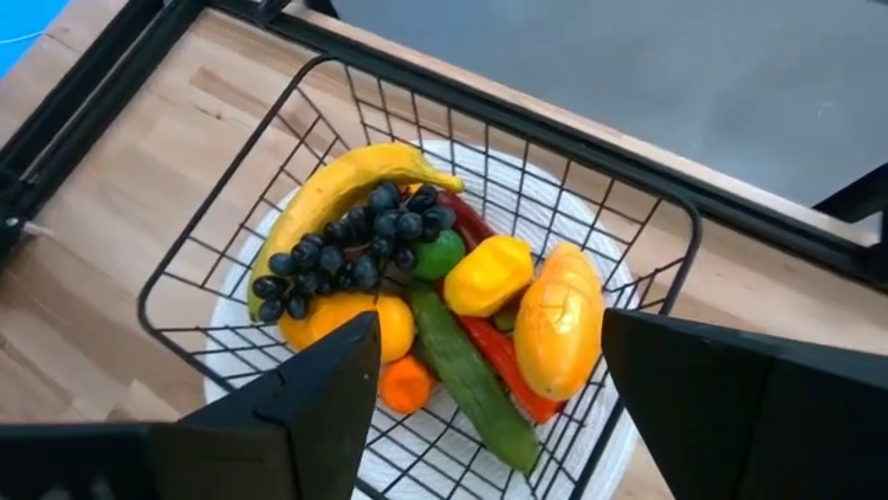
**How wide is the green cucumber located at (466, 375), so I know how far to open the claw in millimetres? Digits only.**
34

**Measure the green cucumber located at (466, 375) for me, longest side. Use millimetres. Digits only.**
152

